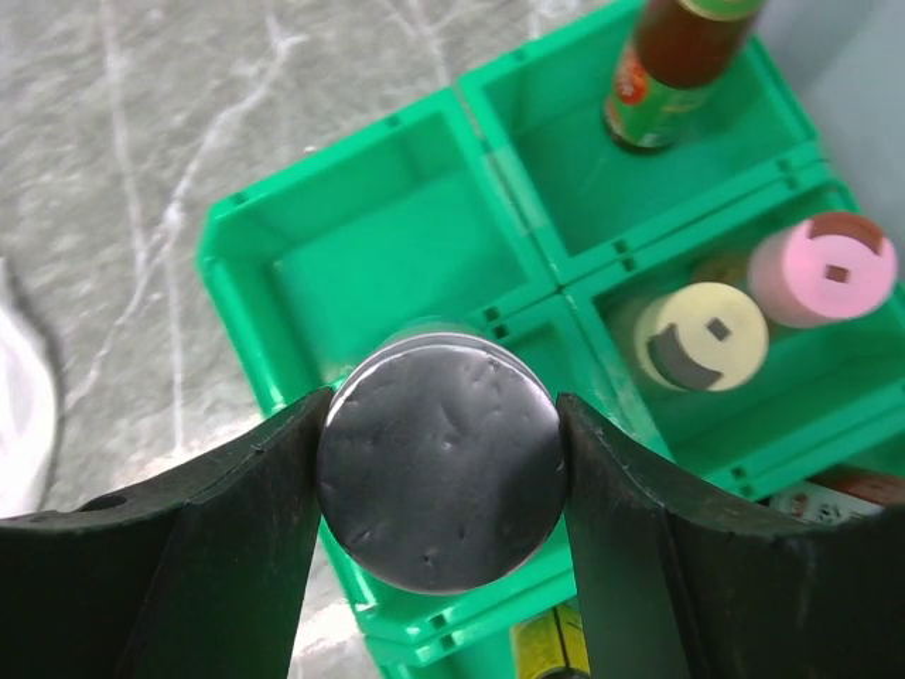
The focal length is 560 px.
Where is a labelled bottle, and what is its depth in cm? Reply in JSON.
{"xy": [686, 41], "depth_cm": 24.2}
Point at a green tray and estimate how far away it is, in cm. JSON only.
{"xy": [596, 201], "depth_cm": 34.9}
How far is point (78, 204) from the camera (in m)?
0.375
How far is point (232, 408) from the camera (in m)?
0.357
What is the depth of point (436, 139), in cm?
30.5
